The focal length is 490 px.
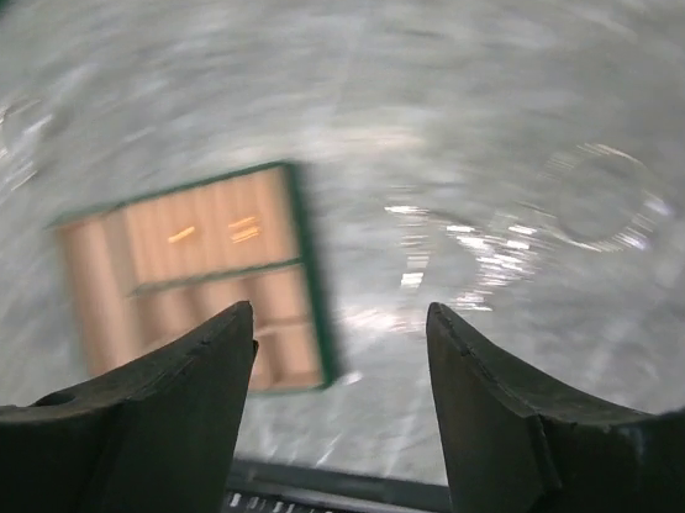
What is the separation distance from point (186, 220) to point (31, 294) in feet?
0.66

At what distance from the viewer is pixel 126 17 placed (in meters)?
0.35

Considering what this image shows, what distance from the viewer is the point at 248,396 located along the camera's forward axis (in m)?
0.37

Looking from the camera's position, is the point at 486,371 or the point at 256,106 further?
the point at 256,106

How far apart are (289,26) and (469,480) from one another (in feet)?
0.97

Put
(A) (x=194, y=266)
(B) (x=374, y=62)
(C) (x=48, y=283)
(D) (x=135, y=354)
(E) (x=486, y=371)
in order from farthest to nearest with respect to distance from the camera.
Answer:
(C) (x=48, y=283) > (D) (x=135, y=354) > (A) (x=194, y=266) > (B) (x=374, y=62) > (E) (x=486, y=371)

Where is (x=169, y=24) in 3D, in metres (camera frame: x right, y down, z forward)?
(-0.122, -0.164, 0.342)

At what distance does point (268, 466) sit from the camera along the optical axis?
373 millimetres

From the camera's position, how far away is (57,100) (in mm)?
389

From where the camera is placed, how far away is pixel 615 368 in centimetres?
27.5

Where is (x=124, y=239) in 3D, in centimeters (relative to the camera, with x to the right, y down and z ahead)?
(-16.6, -1.3, 37.2)

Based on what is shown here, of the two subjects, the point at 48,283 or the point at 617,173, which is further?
the point at 48,283

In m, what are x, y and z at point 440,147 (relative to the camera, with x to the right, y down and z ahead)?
(0.059, -0.066, 0.291)

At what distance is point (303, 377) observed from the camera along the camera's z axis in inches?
13.53

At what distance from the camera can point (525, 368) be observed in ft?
0.31

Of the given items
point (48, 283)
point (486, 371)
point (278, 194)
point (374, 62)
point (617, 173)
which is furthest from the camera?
point (48, 283)

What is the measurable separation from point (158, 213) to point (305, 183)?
0.365 ft

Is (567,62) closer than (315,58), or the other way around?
(567,62)

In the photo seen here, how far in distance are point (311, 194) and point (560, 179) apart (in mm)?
154

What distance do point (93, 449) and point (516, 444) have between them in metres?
0.06

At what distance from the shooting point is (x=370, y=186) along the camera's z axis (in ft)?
1.02

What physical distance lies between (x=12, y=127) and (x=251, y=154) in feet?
0.75

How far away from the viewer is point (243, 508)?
0.39 meters
